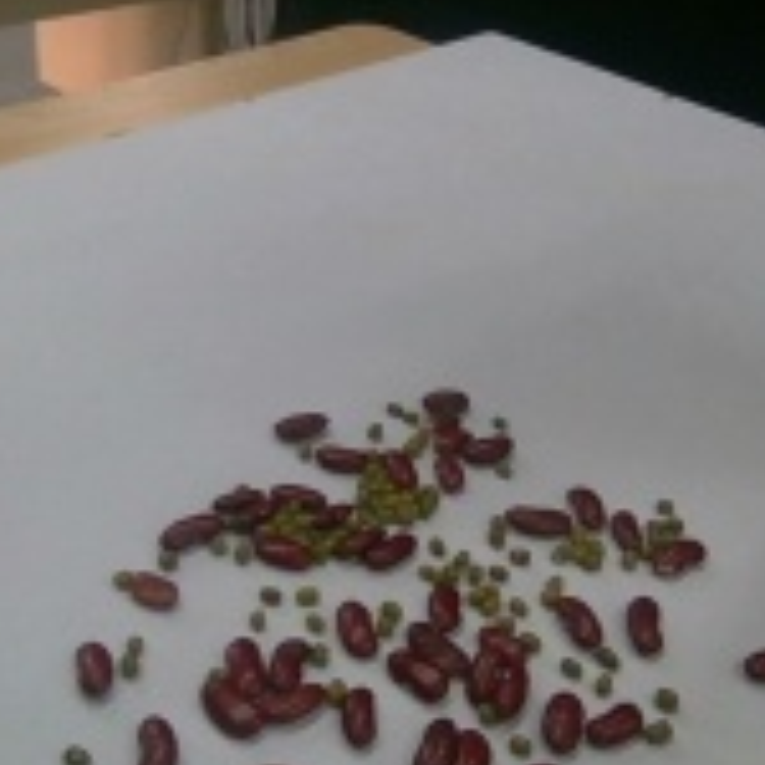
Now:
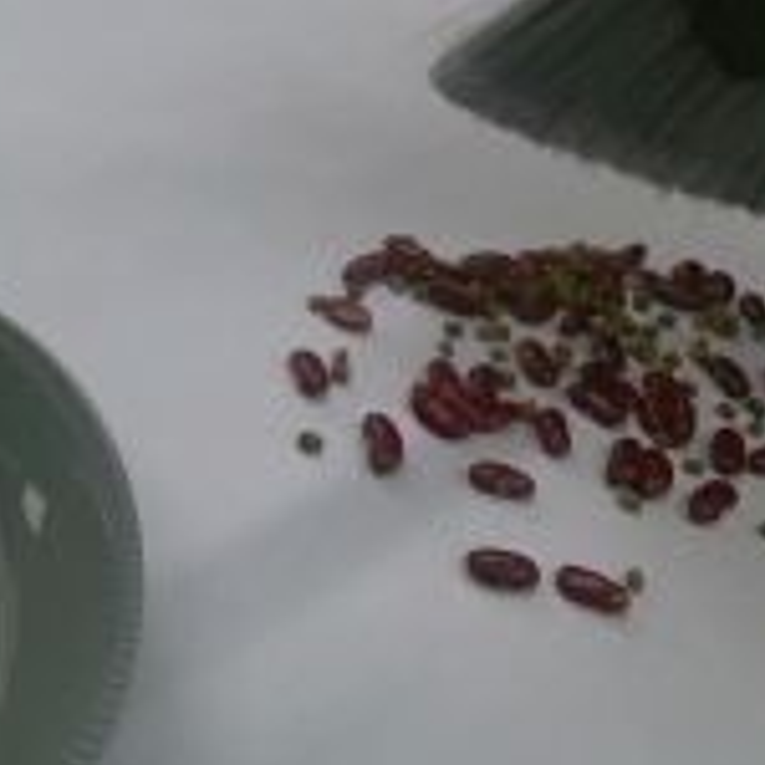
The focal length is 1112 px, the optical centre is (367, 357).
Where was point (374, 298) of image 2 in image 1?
[189, 566]
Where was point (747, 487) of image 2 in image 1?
out of view
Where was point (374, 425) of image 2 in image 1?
[151, 731]
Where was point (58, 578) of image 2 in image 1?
out of view
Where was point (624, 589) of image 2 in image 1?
out of view
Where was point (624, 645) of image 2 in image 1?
out of view
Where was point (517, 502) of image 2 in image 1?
out of view
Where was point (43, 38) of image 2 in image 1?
out of view
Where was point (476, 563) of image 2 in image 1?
out of view
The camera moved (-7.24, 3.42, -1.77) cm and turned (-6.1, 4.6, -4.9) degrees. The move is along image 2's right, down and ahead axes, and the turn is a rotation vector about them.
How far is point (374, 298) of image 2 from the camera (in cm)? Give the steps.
In image 1: (189, 566)
Lens distortion: small
Without the rotation = (189, 566) rotated by (6.1, -4.6, 4.9) degrees = (87, 428)
Shift in x = 87 - 374 = -287 px
Pixels from centre = 87 - 367 = -280 px
Depth = (focal length * move right - pixels from centre * move ahead) / shift = (1112 * (-7.24) - (-280) * (-1.77)) / (-287) = (-8050.88 - 495.6) / (-287) = -8546.48 / (-287) = 29.8 cm
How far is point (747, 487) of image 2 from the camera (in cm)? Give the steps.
In image 1: out of view, so can't triangulate
Estimated depth ~ 27.0 cm
